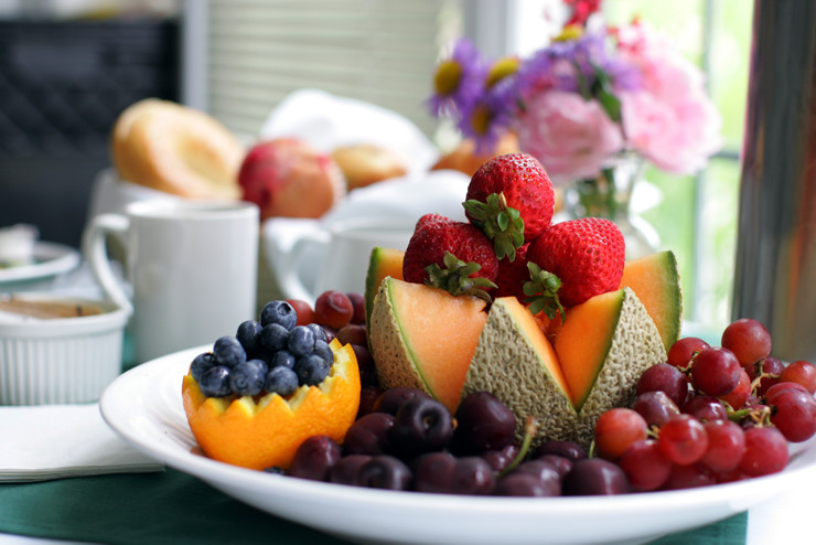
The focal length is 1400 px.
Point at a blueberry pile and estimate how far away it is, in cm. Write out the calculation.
Location: (266, 356)
Edge pixels: (193, 375), (329, 340)
Apparent size = √((329 − 193)² + (375 − 340)²) = 140 px
True size ≈ 6.2 cm
Distance from the camera = focal length × true size / apparent size = 1400 × 6.2 / 140 = 62.0 cm
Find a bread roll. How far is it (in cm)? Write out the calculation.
Location: (176, 150)
Edge pixels: (114, 128), (237, 172)
Apparent size = √((237 − 114)² + (172 − 128)²) = 131 px
True size ≈ 12.4 cm
Distance from the camera = focal length × true size / apparent size = 1400 × 12.4 / 131 = 132.5 cm
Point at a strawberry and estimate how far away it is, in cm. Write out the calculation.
Location: (511, 201)
Edge pixels: (503, 258), (515, 153)
Apparent size = √((515 − 503)² + (258 − 153)²) = 106 px
True size ≈ 4.9 cm
Distance from the camera = focal length × true size / apparent size = 1400 × 4.9 / 106 = 64.7 cm
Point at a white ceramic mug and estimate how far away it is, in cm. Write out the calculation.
Location: (180, 270)
Edge pixels: (87, 262), (257, 273)
Apparent size = √((257 − 87)² + (273 − 262)²) = 170 px
True size ≈ 11.1 cm
Distance from the camera = focal length × true size / apparent size = 1400 × 11.1 / 170 = 91.4 cm
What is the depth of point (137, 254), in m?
0.92
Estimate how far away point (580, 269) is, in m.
0.64
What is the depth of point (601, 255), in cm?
64.2
